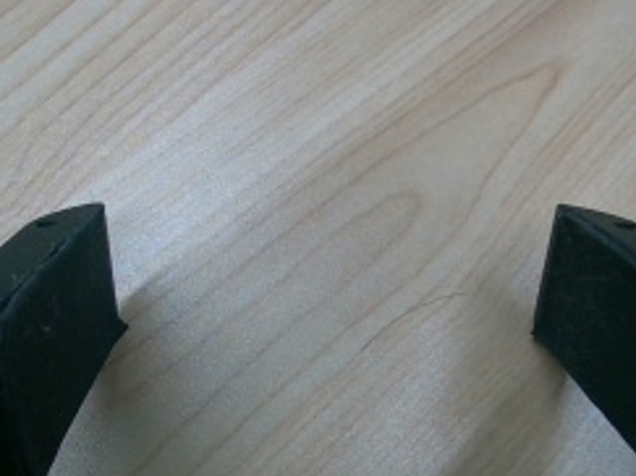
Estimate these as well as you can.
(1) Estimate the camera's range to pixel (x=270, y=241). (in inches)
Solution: 4 inches
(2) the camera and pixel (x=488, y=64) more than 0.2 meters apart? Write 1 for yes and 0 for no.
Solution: 0
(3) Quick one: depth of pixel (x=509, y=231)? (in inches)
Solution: 4 inches
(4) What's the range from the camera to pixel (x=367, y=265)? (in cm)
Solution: 11 centimeters
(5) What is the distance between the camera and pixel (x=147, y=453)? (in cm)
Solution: 9 centimeters
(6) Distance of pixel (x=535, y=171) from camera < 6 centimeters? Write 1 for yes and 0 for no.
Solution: 0
